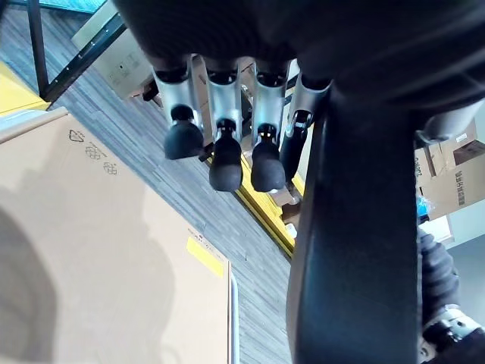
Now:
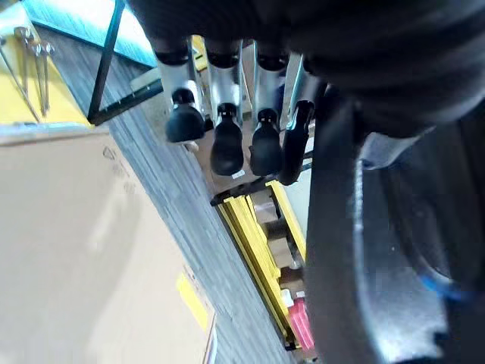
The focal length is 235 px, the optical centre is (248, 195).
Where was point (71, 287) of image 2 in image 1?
[86, 278]
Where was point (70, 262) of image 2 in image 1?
[76, 256]
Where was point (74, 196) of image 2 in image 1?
[56, 192]
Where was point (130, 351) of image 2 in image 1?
[161, 315]
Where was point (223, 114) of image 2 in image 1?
moved
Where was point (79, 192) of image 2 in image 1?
[60, 186]
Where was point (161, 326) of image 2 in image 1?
[183, 287]
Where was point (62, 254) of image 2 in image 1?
[66, 251]
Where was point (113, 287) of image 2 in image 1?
[127, 266]
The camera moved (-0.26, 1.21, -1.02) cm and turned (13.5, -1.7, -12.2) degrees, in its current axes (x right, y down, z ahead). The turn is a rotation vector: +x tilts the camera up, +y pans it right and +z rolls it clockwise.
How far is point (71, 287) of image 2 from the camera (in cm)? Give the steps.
Match in image 1: (86, 278)
Lens distortion: small
Without the rotation = (86, 278) rotated by (-13.5, 1.7, 12.2) degrees = (60, 303)
Disparity in y = 303 − 287 = 16 px
Pixels from centre = 303 − 195 = 108 px
Depth = (focal length × move down − pixels from centre × move ahead) ÷ disparity = (235 × 1.21 − 108 × (-1.02)) ÷ 16 = (284.35 − (-110.16)) ÷ 16 = 394.51 ÷ 16 = 24.7 cm
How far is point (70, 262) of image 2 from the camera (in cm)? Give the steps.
Match in image 1: (76, 256)
Lens distortion: small
Without the rotation = (76, 256) rotated by (-13.5, 1.7, 12.2) degrees = (59, 277)
Disparity in y = 277 − 262 = 15 px
Pixels from centre = 277 − 195 = 82 px
Depth = (focal length × move down − pixels from centre × move ahead) ÷ disparity = (235 × 1.21 − 82 × (-1.02)) ÷ 15 = (284.35 − (-83.64)) ÷ 15 = 367.99 ÷ 15 = 24.5 cm
